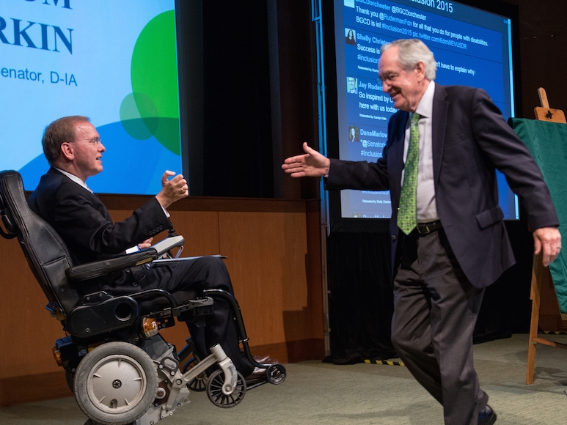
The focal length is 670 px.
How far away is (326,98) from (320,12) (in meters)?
0.57

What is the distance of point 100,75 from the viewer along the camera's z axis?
4042 millimetres

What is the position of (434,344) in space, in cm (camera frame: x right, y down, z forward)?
(49, 43, 218)

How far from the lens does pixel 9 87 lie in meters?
3.65

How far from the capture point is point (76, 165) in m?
2.57

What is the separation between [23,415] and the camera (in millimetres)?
3193

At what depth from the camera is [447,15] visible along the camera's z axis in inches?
211

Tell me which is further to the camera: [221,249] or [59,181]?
[221,249]

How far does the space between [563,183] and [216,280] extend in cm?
206

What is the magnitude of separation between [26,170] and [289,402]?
1.92 meters

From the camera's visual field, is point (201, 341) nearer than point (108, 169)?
Yes

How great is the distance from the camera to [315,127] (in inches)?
181

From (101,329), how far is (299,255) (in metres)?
2.55

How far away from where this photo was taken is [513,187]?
2132 millimetres

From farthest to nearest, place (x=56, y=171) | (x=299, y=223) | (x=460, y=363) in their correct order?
(x=299, y=223), (x=56, y=171), (x=460, y=363)

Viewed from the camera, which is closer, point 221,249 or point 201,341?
point 201,341

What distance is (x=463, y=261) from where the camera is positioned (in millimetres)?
2119

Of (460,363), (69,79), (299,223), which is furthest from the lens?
(299,223)

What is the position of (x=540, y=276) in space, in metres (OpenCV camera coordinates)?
(1.36, 0.34, 3.57)

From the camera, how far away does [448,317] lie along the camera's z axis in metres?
2.17

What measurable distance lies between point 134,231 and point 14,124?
1754mm

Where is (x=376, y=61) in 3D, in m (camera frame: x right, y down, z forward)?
(0.67, -1.08, 4.81)

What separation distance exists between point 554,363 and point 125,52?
3.35 meters
